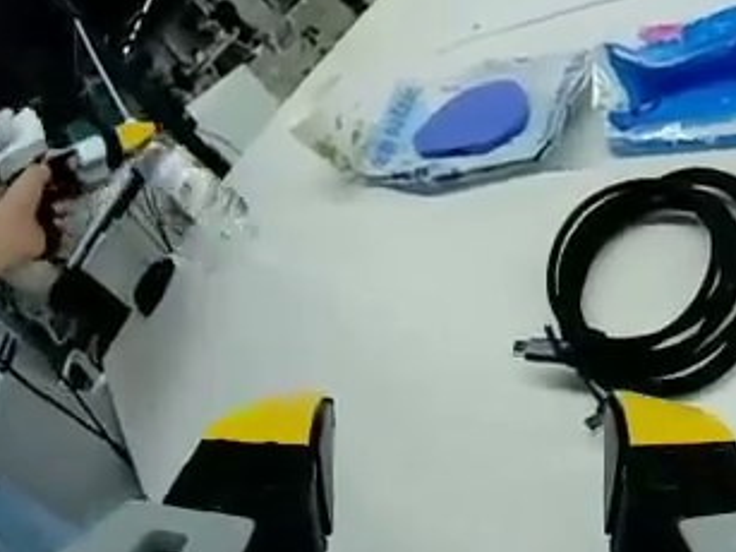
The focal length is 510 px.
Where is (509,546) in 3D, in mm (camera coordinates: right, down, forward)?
(51, 112, 180)

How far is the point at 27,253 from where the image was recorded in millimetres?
415

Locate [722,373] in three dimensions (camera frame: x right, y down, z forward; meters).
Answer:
(0.125, 0.042, 0.150)

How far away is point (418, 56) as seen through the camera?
580mm

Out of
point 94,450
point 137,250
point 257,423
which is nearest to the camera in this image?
point 257,423

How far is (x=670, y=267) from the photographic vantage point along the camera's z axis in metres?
0.195

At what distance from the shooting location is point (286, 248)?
49.9 centimetres

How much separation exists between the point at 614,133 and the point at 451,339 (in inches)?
5.81

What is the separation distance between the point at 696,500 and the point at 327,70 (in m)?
0.911

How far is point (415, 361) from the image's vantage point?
0.282 metres

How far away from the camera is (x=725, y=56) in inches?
7.81

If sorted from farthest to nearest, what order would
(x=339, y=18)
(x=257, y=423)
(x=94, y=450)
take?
(x=339, y=18)
(x=94, y=450)
(x=257, y=423)

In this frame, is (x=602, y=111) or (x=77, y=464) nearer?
(x=602, y=111)

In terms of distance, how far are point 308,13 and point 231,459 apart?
207.02 inches

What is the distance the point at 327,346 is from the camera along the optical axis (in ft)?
1.152

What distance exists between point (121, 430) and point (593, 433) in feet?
1.857

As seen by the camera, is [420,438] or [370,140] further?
[370,140]

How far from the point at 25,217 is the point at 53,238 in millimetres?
46

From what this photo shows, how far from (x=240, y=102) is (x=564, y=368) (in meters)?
2.291

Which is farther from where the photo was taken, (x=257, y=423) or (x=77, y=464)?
(x=77, y=464)

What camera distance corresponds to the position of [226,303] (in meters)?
0.527

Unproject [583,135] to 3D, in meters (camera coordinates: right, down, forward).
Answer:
(0.134, -0.085, 0.286)

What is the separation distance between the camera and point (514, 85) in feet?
1.157
